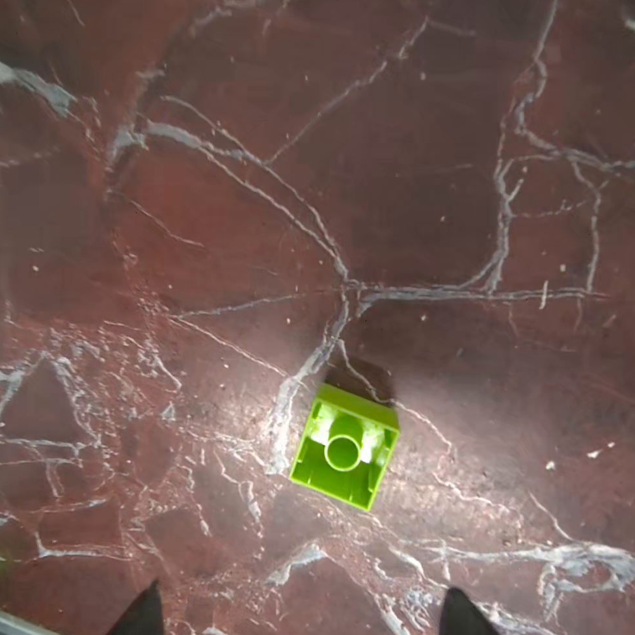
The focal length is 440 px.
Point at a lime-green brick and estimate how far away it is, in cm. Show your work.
Location: (351, 433)
Edges: (305, 431), (388, 463)
Size in pixels = √((388 − 305)² + (463 − 431)²) = 89 px
True size ≈ 3.2 cm
Distance = focal length × true size / size in pixels = 440 × 3.2 / 89 = 15.8 cm
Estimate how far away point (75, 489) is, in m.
0.208
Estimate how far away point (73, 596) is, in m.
0.222
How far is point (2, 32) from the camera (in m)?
0.171
